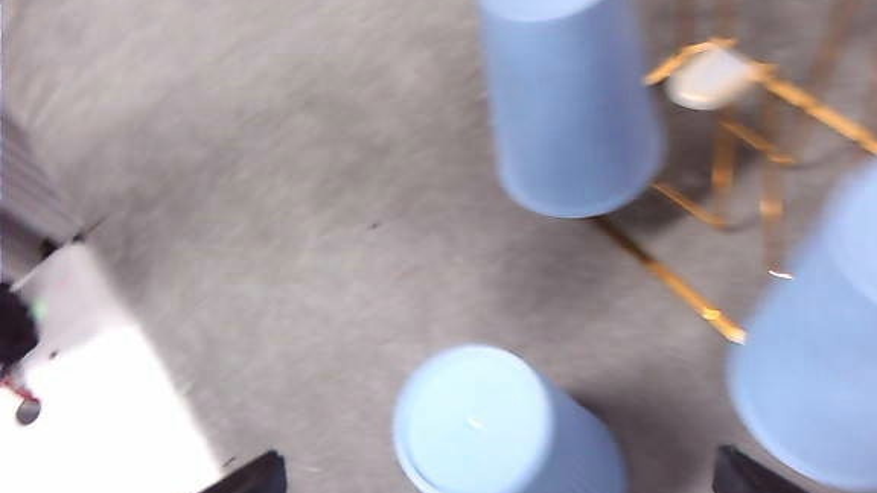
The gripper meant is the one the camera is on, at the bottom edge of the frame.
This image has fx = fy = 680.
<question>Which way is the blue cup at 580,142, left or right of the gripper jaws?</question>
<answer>right</answer>
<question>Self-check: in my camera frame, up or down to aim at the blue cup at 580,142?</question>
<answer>up</answer>
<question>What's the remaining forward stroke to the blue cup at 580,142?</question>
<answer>197 mm</answer>
